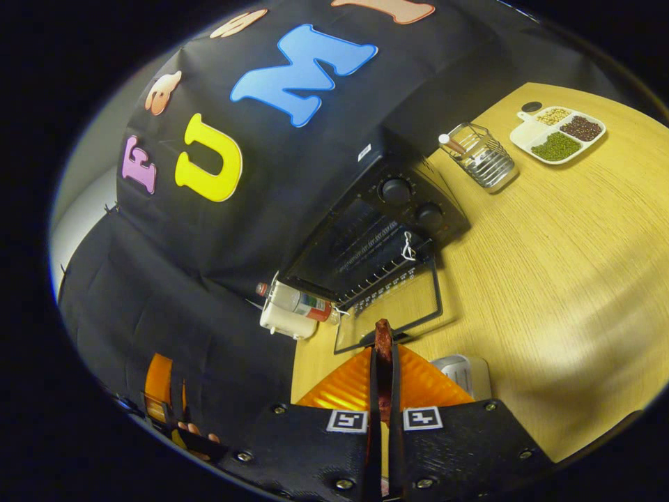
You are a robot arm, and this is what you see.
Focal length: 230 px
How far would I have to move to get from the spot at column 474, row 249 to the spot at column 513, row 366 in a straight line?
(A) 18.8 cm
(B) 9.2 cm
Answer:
(A)
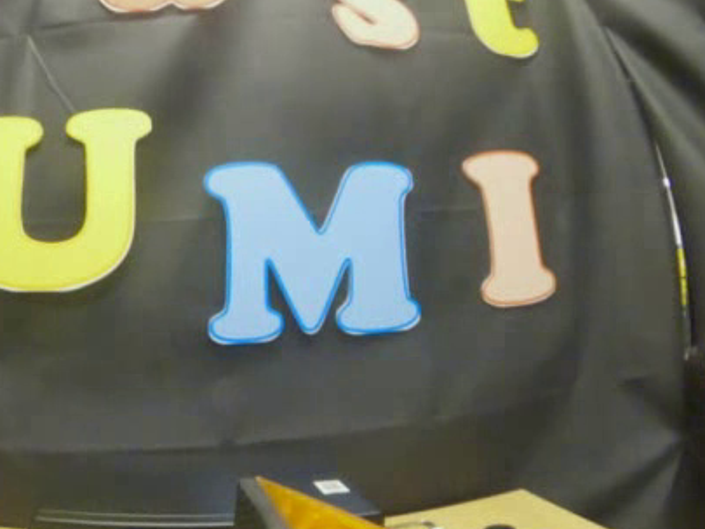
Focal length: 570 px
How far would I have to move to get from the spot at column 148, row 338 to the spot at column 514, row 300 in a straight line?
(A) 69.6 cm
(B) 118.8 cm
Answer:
(A)
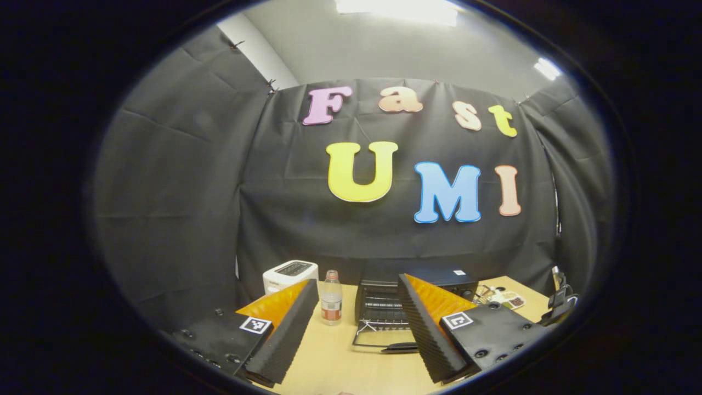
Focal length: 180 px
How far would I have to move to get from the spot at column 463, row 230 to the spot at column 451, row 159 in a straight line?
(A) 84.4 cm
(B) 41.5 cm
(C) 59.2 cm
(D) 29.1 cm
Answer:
(B)
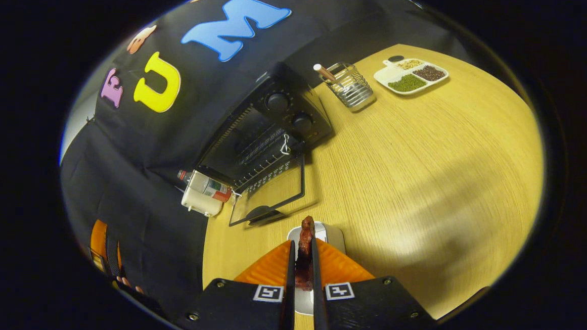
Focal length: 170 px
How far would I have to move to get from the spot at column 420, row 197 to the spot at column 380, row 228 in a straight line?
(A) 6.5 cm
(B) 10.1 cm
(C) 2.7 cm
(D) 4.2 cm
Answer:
(A)
